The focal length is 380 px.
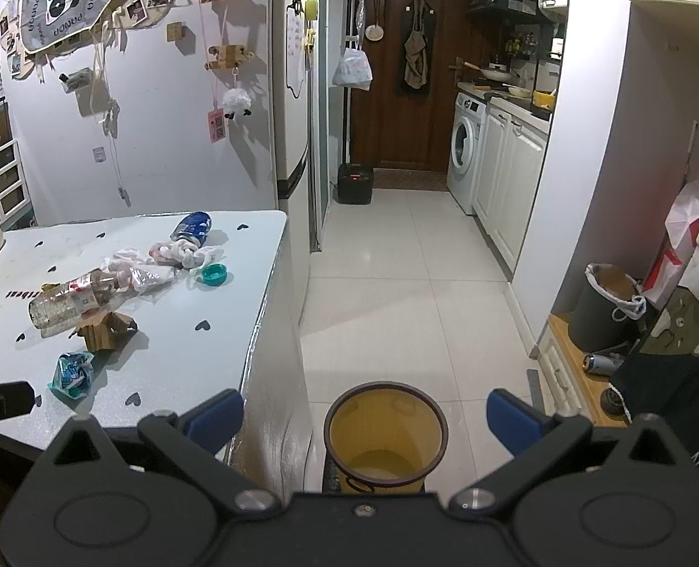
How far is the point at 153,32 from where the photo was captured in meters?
0.86

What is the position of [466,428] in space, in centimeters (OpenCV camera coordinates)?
(42.3, 52.6, 125.1)

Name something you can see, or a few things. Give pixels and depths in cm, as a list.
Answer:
- washing machine (466, 144): 244.4 cm
- yellow bin (385, 439): 87.5 cm
- can (600, 363): 106.8 cm
- dark bucket (605, 305): 106.1 cm

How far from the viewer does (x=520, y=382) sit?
1.41m

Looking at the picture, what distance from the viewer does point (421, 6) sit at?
241.0 cm

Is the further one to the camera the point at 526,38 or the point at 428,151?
the point at 428,151

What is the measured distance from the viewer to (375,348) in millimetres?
1582

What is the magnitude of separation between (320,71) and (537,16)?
1.52m

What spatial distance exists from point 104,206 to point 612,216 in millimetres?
1879

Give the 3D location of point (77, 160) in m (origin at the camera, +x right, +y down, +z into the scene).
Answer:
(-1.039, -0.475, 1.099)

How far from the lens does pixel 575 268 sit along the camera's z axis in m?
1.24

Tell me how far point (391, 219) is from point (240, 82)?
1.68 metres

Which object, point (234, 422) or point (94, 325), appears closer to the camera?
point (234, 422)

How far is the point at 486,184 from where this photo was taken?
7.308 ft

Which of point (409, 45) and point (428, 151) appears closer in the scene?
point (409, 45)

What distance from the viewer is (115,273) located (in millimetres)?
677

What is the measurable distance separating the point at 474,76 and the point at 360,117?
103.1 centimetres

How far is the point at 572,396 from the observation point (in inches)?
45.47
